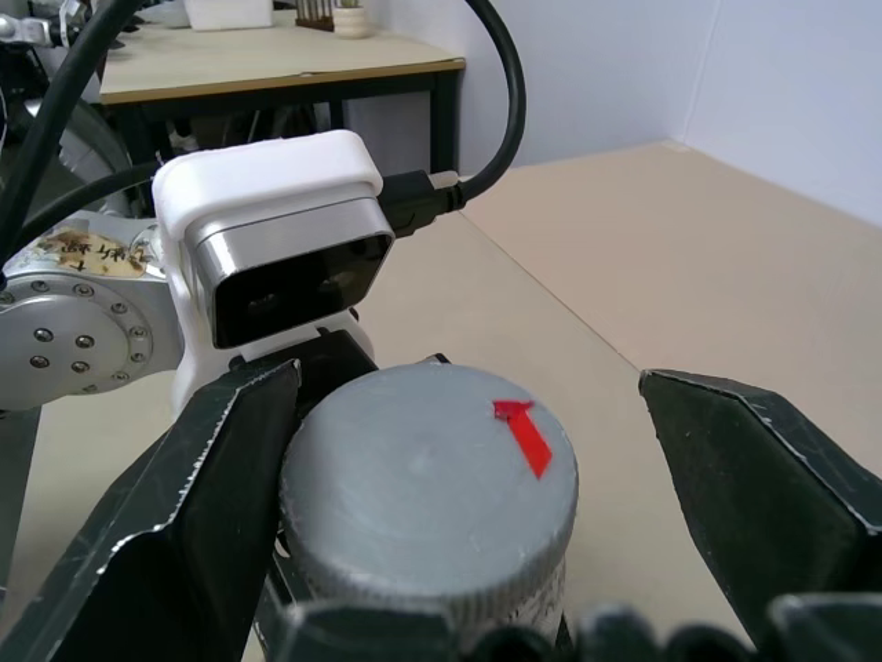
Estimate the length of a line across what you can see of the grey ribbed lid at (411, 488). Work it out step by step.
Physical size ~ 4.4 cm
Edges: (287, 453), (571, 535)
Size in the image = sqrt((571 - 287)**2 + (535 - 453)**2) = 296 px
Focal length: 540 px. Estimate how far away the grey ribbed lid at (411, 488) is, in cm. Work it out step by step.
Distance = focal length * physical size / size in the image = 540 * 4.4 / 296 = 8.0 cm
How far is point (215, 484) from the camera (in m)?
0.063
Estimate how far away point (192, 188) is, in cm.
10.8
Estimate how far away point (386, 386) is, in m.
0.098
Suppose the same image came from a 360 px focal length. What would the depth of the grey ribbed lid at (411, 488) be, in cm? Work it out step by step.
Distance = focal length * physical size / size in the image = 360 * 4.4 / 296 = 5.4 cm
